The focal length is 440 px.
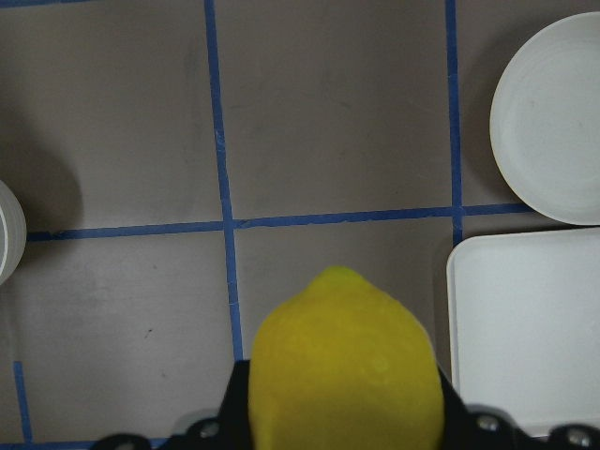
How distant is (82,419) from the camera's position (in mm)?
488

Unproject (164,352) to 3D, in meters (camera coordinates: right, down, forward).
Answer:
(-0.150, 0.139, 0.476)

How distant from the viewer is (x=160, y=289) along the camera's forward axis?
468 millimetres

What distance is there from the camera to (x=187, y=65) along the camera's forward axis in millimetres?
441

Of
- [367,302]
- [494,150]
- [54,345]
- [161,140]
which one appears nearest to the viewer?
[367,302]

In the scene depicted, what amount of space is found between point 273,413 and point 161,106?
39.5 centimetres

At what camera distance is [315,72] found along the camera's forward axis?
439 mm

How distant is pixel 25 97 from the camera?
449mm

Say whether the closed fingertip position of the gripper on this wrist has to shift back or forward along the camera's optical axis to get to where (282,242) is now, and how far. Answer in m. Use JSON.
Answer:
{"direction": "forward", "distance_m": 0.299}

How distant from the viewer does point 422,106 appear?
440 millimetres

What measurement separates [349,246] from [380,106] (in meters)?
0.15

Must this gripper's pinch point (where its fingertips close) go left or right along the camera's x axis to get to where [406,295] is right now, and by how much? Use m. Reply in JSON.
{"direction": "right", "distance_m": 0.099}

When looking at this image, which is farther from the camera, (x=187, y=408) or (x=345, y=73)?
(x=187, y=408)

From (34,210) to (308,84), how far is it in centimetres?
31.9

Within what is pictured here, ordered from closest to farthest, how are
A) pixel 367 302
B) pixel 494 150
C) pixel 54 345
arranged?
pixel 367 302 < pixel 494 150 < pixel 54 345

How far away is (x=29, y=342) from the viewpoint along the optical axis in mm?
479

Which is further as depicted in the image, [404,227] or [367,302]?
[404,227]

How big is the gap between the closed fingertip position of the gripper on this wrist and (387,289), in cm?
31.2

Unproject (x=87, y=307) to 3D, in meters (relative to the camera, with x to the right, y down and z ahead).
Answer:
(-0.233, 0.089, 0.473)

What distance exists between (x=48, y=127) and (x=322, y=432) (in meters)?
0.46

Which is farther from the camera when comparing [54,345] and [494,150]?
[54,345]

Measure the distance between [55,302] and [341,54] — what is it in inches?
15.78

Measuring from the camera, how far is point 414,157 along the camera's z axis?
44.6 cm

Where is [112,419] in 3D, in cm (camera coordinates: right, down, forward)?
(-21.3, 21.8, 48.7)

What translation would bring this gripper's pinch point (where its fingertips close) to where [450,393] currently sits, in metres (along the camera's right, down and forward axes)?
(0.032, -0.008, -0.032)

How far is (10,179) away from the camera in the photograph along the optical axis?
0.46 meters

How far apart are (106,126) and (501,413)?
20.43 inches
